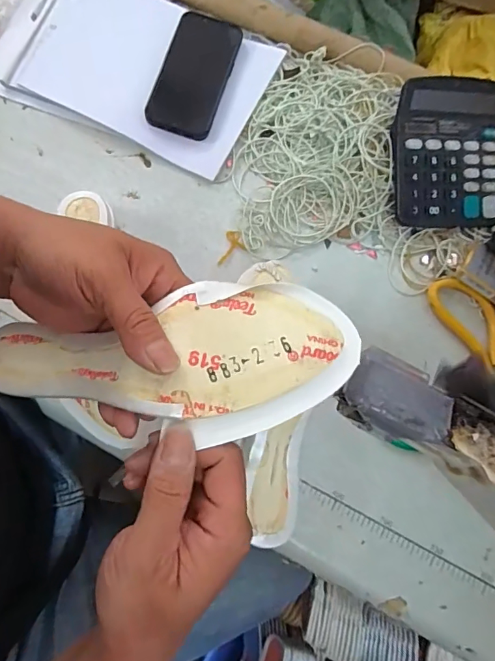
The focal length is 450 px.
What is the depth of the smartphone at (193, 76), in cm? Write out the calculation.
Edge pixels: (213, 17), (172, 133)
Actual size across the line of sight: about 13.9 cm
Apparent size = sqrt((213 - 172)^2 + (133 - 17)^2) = 123 px
Distance = focal length * actual size / apparent size = 450 * 13.9 / 123 = 50.9 cm
